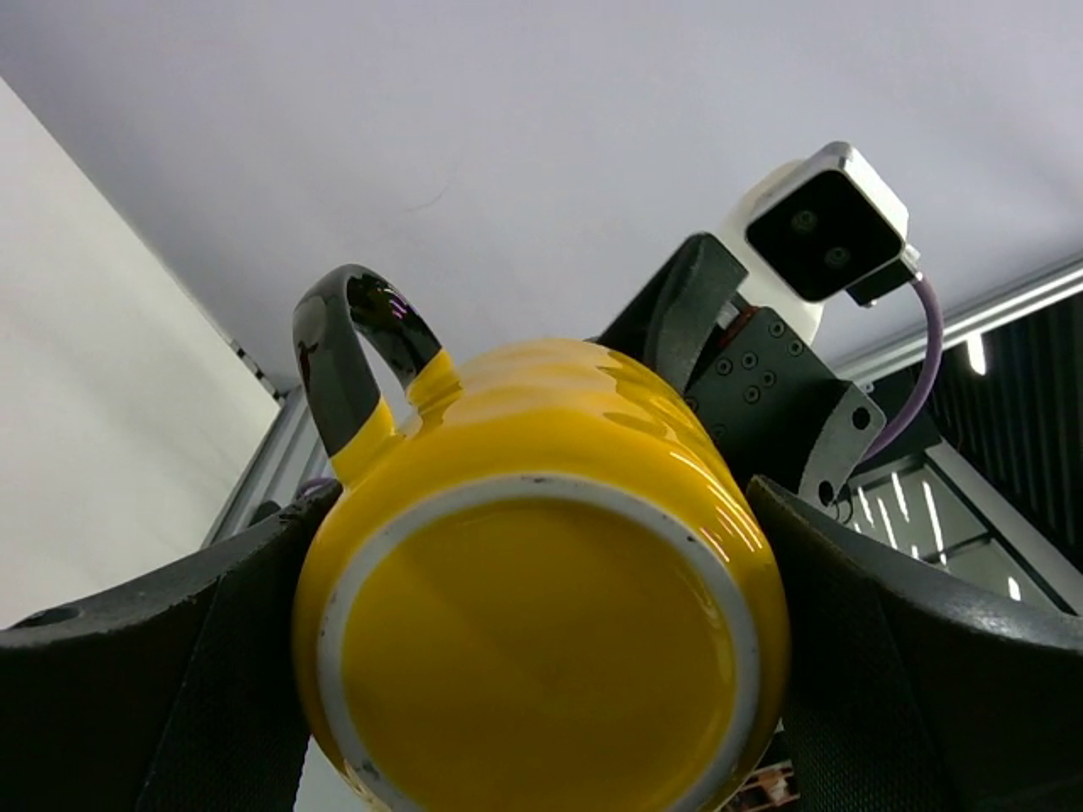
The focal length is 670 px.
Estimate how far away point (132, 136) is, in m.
0.620
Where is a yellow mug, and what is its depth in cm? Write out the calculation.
Position in the image: (538, 609)
Edge pixels: (315, 538), (764, 538)
Apparent size = 764 − 315 = 449 px
Physical size ≈ 6.8 cm
Depth = focal length × physical size ÷ apparent size = 670 × 6.8 ÷ 449 = 10.1 cm
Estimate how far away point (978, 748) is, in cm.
6.4
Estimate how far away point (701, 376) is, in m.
0.227
